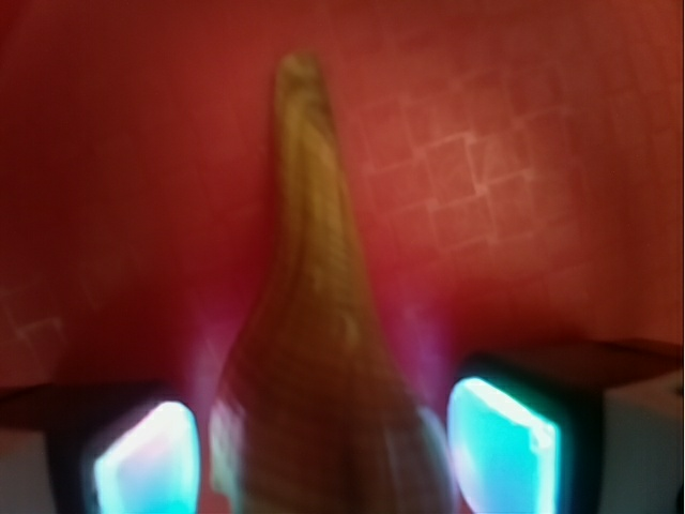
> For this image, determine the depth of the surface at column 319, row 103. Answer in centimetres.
around 6.6 cm
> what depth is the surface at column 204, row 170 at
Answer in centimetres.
around 6.8 cm
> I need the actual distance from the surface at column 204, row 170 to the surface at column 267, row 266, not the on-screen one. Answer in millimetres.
around 22 mm
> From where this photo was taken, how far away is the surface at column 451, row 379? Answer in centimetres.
around 7.3 cm
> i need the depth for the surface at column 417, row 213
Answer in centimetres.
around 7.0 cm
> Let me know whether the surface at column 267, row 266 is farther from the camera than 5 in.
no
